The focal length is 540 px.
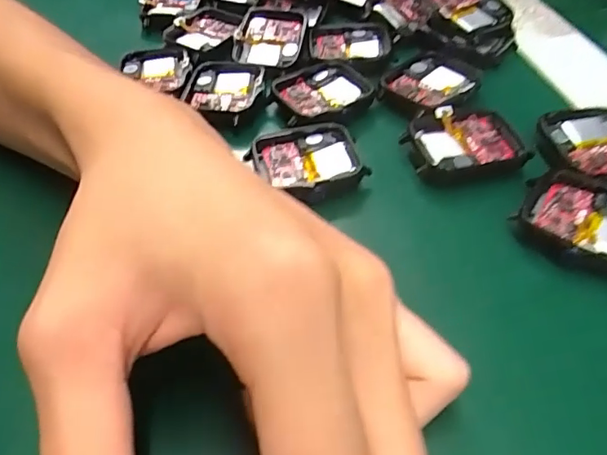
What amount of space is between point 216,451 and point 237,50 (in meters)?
0.210

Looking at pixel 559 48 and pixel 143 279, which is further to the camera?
pixel 559 48

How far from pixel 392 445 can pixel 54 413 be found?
0.238 feet

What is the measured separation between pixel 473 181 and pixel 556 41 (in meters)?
0.137

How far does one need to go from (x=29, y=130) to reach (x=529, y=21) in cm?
27.2

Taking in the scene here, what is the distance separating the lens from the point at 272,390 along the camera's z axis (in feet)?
0.336

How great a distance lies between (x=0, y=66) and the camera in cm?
19.5

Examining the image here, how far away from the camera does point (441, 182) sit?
223mm

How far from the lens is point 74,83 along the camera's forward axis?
180mm

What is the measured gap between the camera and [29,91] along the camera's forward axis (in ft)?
0.613

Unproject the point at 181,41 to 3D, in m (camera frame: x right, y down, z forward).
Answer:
(-0.068, -0.103, 0.294)

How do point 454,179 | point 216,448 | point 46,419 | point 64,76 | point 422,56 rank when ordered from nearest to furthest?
1. point 46,419
2. point 216,448
3. point 64,76
4. point 454,179
5. point 422,56

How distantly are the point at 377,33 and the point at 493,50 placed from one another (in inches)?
2.41

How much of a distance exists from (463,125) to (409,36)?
0.087 m

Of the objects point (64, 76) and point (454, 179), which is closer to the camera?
point (64, 76)

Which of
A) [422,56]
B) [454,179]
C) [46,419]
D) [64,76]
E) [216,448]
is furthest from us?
[422,56]

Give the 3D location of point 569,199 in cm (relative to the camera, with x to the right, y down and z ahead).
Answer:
(10.0, -1.1, 21.0)

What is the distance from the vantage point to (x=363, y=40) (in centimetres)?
29.4

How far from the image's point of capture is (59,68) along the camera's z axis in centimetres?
18.8

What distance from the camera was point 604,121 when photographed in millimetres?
244

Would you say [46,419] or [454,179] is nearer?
[46,419]

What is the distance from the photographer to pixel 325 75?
268 millimetres

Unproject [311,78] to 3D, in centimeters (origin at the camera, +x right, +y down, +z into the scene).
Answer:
(0.4, -7.4, 26.6)
